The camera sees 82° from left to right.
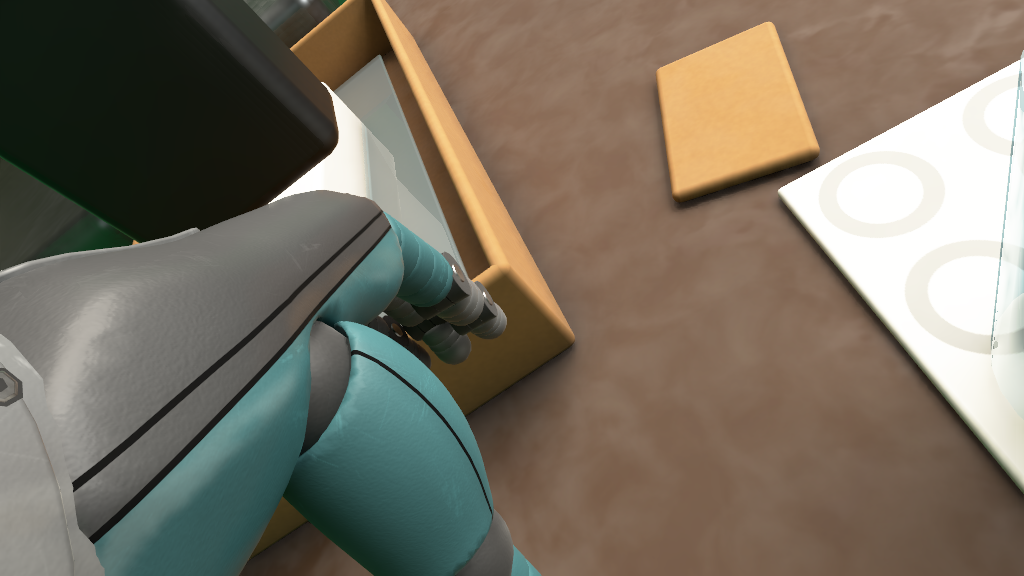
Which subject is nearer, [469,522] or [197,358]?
[197,358]

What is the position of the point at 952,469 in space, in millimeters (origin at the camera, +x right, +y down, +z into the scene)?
(200, 83, 267)

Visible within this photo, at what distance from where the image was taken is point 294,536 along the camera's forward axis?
0.456 meters

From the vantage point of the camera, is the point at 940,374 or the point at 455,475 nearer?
the point at 455,475

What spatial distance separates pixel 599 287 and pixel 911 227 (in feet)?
0.633

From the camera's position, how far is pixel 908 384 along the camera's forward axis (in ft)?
0.966

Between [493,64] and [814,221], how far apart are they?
0.462 meters

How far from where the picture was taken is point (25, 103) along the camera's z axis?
0.328 meters

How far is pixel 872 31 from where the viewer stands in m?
0.430

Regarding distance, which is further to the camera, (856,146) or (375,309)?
(856,146)

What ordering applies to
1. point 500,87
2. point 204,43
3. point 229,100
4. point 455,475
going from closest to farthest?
point 455,475 → point 204,43 → point 229,100 → point 500,87

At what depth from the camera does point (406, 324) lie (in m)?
0.209

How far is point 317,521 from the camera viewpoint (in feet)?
0.297

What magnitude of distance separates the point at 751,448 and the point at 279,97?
34.8 cm

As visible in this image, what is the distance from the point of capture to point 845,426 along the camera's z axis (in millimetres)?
299

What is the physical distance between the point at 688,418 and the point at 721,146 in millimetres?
205

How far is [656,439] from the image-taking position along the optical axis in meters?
0.347

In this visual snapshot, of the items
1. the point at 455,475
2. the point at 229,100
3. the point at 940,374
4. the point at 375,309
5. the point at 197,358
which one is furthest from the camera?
the point at 229,100

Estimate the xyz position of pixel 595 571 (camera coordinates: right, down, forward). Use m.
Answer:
(0.046, 0.157, 0.324)

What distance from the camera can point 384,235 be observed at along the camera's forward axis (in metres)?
0.127

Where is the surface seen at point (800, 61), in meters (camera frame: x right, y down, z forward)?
(0.221, -0.174, 0.450)

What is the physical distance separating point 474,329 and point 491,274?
5.68 inches

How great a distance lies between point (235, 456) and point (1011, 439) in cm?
31.7
